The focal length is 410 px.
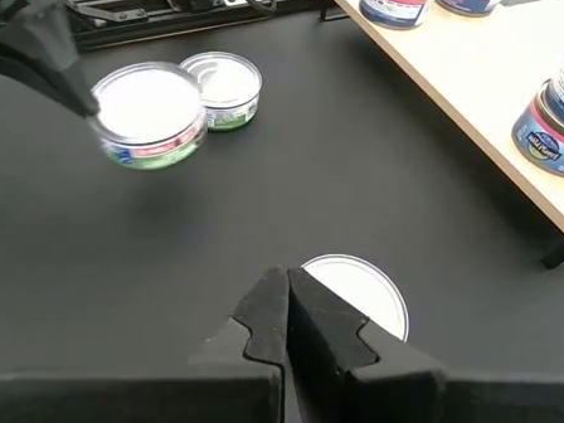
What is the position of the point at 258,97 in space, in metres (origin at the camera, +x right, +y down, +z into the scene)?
(-0.026, -0.122, 0.439)

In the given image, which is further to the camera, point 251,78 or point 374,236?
point 251,78

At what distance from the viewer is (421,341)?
0.311 m

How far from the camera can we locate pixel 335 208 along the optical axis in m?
0.370

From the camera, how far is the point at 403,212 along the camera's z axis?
14.93 inches

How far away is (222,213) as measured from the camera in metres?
0.348

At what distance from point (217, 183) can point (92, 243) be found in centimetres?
11.7

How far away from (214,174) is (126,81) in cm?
11.1

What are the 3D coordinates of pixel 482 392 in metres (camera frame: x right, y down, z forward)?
(0.017, 0.016, 0.037)

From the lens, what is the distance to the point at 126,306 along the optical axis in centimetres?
28.9

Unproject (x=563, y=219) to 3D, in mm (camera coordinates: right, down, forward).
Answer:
(227, 7, 348)

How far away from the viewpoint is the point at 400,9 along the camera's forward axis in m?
0.454

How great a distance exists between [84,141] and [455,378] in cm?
39.4

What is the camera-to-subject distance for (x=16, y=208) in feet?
1.044

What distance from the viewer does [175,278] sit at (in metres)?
0.308

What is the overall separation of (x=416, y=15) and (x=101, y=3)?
36.4 centimetres

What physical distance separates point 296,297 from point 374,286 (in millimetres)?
221

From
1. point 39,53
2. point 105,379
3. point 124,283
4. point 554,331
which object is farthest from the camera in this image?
point 554,331

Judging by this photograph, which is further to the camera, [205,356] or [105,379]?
[205,356]

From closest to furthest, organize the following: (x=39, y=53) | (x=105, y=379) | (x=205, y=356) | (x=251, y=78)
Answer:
(x=105, y=379)
(x=205, y=356)
(x=39, y=53)
(x=251, y=78)

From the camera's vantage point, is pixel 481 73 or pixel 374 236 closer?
pixel 374 236

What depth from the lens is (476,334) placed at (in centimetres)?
32.2

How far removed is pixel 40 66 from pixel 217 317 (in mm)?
205
